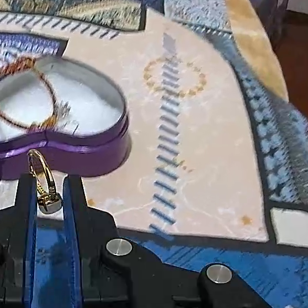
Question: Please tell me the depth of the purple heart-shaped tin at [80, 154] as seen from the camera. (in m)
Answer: The depth is 0.18 metres.

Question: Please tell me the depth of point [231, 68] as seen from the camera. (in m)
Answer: The depth is 0.30 metres.

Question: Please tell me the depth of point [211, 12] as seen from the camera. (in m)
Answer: The depth is 0.56 metres.

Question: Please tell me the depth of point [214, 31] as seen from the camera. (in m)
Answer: The depth is 0.53 metres.

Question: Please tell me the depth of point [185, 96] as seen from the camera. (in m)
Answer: The depth is 0.25 metres.

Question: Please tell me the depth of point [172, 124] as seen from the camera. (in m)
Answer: The depth is 0.23 metres.

